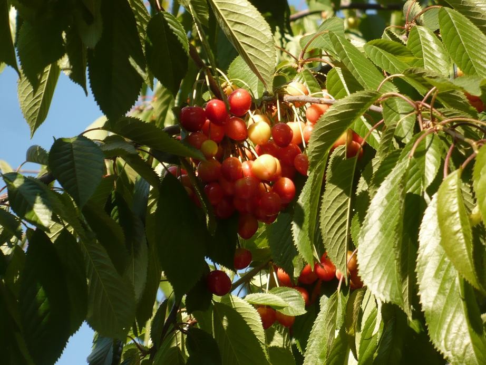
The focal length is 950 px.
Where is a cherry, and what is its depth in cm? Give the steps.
Pixel: (219, 282)
Edge pixels: (210, 272), (227, 293)
Apparent size = √((227 - 210)² + (293 - 272)²) = 27 px
True size ≈ 1.9 cm
Depth = focal length × true size / apparent size = 950 × 1.9 / 27 = 66.9 cm
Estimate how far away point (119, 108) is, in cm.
66.0
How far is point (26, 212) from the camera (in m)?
0.589
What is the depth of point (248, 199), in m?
0.664
